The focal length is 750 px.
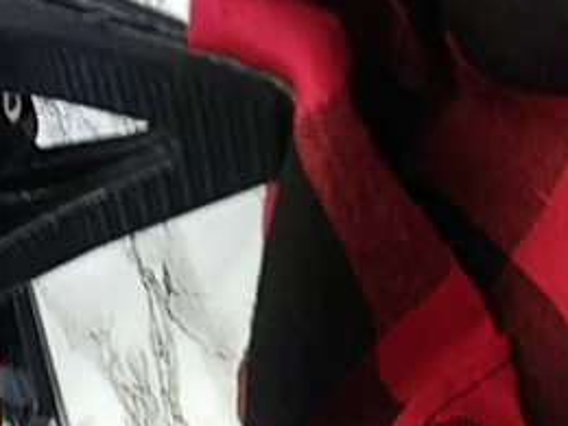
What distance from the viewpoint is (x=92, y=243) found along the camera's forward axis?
4.49 inches

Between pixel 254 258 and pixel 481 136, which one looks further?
pixel 254 258

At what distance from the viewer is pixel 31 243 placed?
0.114 m

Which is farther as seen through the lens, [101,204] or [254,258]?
[254,258]

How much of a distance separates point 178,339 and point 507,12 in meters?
0.208

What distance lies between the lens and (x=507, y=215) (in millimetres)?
126

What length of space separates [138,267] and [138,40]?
217 millimetres

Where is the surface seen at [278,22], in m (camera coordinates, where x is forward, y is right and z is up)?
(0.096, -0.001, 0.025)

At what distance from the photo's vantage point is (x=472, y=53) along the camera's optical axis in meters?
0.112

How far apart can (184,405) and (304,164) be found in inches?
7.23

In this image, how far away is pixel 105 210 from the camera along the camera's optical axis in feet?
0.364

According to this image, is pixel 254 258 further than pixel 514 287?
Yes

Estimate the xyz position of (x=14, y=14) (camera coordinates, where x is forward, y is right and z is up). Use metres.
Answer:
(0.095, -0.036, 0.027)

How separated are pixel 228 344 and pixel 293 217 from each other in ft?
0.500

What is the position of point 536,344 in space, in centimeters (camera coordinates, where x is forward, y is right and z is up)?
(12.4, 4.4, -2.2)

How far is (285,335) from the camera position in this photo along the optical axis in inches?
4.20

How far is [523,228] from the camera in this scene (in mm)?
124

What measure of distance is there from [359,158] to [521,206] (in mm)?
39

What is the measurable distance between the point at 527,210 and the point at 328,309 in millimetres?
41

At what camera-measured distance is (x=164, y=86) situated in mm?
98

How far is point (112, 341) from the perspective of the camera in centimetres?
31.6
